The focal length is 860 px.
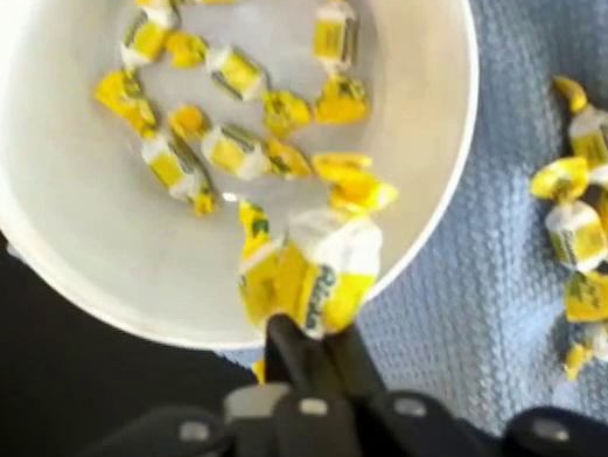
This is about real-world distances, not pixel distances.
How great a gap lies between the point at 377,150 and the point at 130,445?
21.3cm

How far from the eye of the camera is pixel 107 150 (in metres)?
0.325

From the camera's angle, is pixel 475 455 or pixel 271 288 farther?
pixel 271 288

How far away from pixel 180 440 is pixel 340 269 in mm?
59

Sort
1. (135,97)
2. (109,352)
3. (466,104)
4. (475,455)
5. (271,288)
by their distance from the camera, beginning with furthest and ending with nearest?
(109,352)
(135,97)
(466,104)
(271,288)
(475,455)

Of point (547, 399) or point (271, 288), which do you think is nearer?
point (271, 288)

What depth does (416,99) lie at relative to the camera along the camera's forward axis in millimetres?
290

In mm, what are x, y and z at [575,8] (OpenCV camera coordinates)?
(89, -73, 315)

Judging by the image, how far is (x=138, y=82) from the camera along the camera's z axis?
0.323 metres

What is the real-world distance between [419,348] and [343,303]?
172 millimetres

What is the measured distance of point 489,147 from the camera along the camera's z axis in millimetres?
324

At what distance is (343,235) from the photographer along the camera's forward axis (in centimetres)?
16.6

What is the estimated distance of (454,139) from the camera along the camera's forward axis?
263 mm

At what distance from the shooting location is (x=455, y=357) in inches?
12.72

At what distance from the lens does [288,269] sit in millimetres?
171

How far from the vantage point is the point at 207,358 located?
1.219ft

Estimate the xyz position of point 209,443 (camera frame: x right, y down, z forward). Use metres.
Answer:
(-0.013, 0.030, 0.116)

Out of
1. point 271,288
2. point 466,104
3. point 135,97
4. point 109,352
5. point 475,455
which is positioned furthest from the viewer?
point 109,352

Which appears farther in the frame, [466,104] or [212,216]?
[212,216]

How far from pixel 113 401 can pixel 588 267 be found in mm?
207

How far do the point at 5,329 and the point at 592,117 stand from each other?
0.256m

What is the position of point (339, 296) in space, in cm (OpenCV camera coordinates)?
(0.6, 1.3, 16.5)
